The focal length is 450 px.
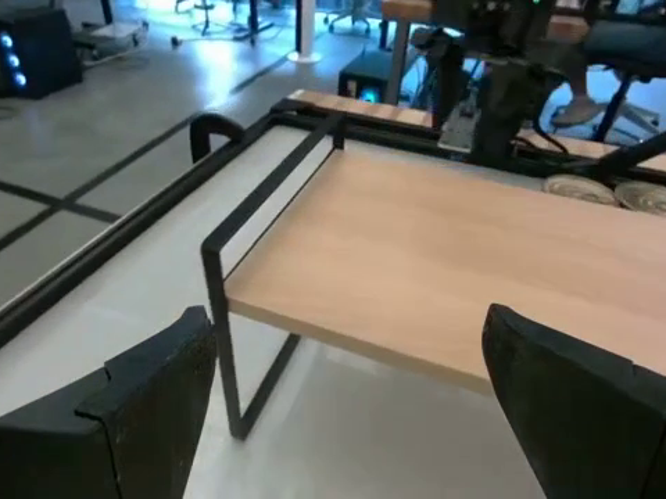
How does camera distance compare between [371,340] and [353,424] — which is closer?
[371,340]

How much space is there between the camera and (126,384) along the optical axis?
0.216 feet

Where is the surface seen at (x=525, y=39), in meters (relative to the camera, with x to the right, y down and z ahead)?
(0.177, -0.194, 0.423)

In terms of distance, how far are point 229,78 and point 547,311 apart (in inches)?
148.81

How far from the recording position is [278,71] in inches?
148.18

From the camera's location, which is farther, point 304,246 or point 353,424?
point 353,424

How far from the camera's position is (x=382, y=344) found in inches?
8.67

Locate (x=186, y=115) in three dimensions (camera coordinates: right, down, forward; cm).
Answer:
(-99.8, -91.1, 300.7)

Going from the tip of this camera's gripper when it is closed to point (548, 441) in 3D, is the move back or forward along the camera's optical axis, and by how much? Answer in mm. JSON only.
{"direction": "back", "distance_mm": 26}

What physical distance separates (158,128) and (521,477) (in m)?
2.948

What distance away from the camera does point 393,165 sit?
1.229 feet

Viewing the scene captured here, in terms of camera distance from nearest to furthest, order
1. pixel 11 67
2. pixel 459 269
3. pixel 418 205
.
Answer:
pixel 459 269, pixel 418 205, pixel 11 67

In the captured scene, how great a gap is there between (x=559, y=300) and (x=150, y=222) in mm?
444

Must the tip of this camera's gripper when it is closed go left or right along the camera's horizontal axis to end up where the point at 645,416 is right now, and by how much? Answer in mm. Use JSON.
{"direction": "right", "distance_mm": 38}

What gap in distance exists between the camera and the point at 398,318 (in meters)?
0.236

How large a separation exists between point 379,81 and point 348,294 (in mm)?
2239

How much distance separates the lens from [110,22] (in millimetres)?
4207

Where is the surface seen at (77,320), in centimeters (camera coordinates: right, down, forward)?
(-24.2, 6.7, 40.8)

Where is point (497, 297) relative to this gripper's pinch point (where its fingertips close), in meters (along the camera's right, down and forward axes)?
(0.087, 0.006, 0.145)

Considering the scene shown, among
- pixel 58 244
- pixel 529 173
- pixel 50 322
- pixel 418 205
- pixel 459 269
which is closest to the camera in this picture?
pixel 459 269

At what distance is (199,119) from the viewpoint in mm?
714

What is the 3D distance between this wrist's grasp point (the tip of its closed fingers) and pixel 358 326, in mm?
121

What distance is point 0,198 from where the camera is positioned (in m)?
2.090

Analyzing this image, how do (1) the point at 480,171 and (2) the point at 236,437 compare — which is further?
(1) the point at 480,171

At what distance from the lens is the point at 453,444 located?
34.1 cm

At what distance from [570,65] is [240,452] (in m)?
0.414

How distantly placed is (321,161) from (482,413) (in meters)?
0.243
